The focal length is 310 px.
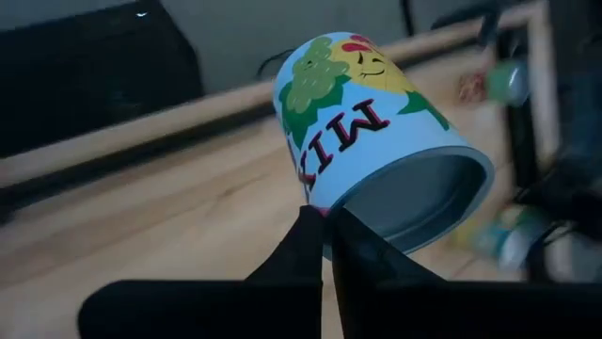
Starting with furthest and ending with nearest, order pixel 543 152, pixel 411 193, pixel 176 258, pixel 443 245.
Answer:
pixel 543 152, pixel 443 245, pixel 176 258, pixel 411 193

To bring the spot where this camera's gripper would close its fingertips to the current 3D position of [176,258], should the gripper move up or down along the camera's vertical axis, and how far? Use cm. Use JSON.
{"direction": "down", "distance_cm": 7.3}

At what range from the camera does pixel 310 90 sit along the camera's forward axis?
4.77 inches

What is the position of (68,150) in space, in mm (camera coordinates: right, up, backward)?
(-205, 19, -263)

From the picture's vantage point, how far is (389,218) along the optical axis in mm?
136

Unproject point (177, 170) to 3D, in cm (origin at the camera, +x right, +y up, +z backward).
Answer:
(-13.1, 0.2, -31.7)

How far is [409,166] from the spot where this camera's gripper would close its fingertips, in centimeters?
4.1

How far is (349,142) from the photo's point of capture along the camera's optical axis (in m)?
0.101

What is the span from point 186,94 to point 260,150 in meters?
0.099

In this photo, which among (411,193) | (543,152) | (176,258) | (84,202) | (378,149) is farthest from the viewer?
(543,152)

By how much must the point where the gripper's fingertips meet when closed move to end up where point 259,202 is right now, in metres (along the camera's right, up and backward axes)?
(-0.062, -0.017, -0.254)

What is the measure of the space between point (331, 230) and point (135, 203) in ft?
0.899

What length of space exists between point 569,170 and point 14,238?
0.878 m

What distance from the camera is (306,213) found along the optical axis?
9.8 centimetres

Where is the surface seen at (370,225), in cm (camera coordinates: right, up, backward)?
(3.0, -2.3, -13.5)

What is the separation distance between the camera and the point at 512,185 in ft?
2.058

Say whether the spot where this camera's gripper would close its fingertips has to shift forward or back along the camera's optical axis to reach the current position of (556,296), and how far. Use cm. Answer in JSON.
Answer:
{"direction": "back", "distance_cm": 7.4}

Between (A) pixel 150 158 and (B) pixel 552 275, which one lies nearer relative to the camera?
(A) pixel 150 158

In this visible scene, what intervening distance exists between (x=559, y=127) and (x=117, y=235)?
34.01 inches

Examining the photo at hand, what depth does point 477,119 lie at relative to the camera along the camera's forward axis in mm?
552

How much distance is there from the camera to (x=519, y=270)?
673 millimetres

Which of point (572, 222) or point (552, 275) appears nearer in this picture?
point (572, 222)

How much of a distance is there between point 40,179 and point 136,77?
0.125 m

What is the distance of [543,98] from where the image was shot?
629 mm

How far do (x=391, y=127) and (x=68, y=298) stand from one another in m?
0.340

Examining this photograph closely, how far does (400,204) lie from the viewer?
0.435 ft

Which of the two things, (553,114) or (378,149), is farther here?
(553,114)
